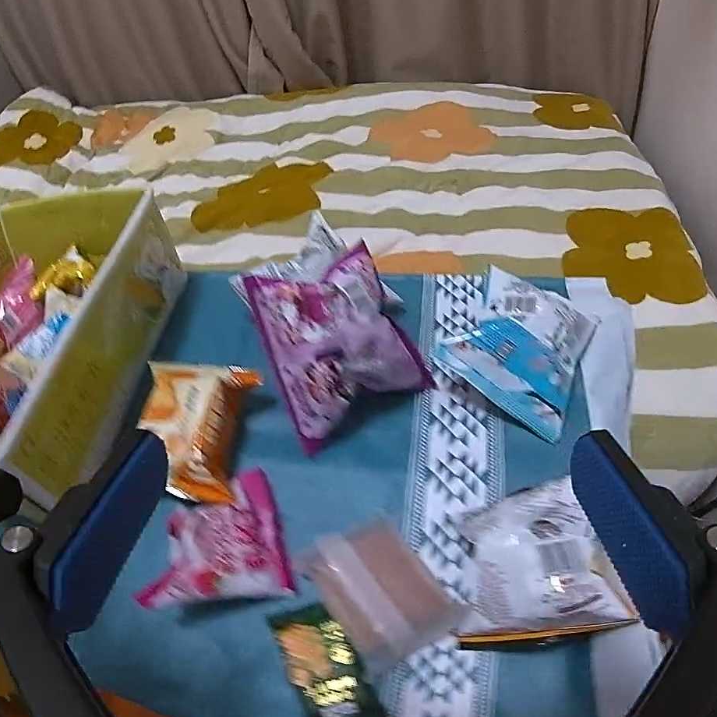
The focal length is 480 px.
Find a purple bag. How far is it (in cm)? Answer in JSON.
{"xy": [328, 338], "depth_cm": 32.7}
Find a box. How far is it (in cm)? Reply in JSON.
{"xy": [68, 419], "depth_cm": 29.9}
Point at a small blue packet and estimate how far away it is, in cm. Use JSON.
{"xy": [519, 359], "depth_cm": 34.2}
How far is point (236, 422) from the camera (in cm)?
37.9
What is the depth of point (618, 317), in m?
0.393
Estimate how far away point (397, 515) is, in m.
0.318
